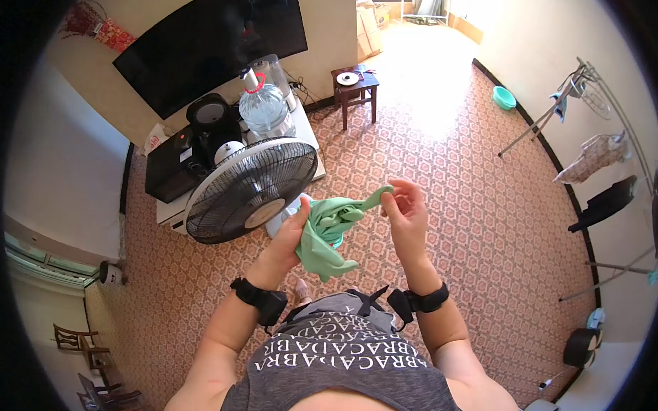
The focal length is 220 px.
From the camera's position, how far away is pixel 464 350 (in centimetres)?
25.5

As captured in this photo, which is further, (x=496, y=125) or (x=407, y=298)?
(x=496, y=125)

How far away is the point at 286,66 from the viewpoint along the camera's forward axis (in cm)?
132.4

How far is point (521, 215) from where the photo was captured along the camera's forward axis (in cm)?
128.9

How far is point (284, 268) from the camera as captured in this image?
0.366 meters

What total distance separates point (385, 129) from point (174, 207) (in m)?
1.726

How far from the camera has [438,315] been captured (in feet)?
1.015

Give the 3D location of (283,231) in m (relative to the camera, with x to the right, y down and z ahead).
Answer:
(-0.076, 0.043, 0.362)

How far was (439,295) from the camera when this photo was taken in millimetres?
315

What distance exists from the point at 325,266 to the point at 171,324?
208.5 cm

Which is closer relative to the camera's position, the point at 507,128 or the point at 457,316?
the point at 457,316

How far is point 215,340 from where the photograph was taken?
0.979ft

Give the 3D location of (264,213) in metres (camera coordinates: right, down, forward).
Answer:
(-0.184, 0.023, 0.602)

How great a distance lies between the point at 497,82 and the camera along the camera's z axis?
1852 millimetres

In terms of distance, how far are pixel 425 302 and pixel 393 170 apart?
1345 mm

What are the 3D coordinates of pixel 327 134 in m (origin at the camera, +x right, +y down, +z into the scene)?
(-0.019, -0.578, 1.726)

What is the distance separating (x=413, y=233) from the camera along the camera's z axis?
322 millimetres

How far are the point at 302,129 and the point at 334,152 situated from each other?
426mm

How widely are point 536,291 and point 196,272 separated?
9.395 feet

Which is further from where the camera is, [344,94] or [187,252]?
[187,252]

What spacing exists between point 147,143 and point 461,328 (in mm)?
1960

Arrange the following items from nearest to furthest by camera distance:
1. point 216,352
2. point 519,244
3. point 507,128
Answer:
point 216,352 → point 519,244 → point 507,128

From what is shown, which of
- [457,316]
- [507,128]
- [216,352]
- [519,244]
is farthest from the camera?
[507,128]
